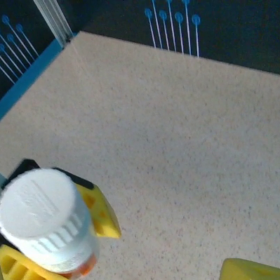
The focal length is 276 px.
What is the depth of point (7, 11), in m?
0.688
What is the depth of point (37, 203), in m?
0.131
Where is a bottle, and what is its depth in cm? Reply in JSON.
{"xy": [50, 221], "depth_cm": 12.6}
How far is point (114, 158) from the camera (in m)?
0.535
